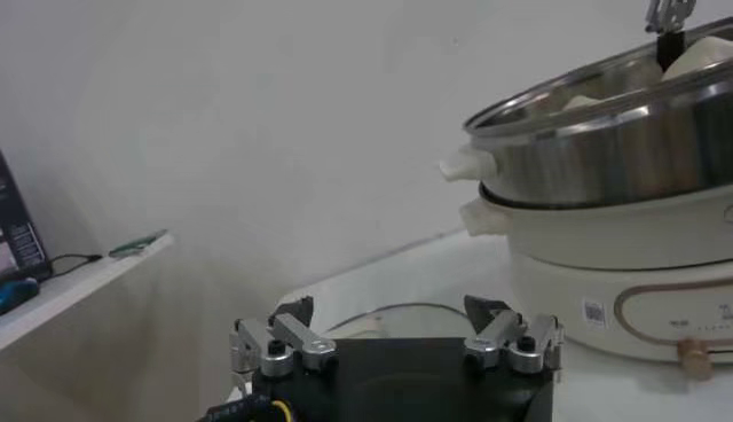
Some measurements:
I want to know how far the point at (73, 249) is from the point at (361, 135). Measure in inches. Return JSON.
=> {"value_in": 26}
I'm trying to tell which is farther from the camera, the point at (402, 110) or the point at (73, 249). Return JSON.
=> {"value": "point at (73, 249)"}
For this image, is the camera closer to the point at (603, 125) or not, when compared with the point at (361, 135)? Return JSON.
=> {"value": true}
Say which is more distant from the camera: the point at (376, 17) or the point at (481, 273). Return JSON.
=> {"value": "point at (376, 17)"}
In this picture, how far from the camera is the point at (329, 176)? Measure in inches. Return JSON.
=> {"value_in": 28}
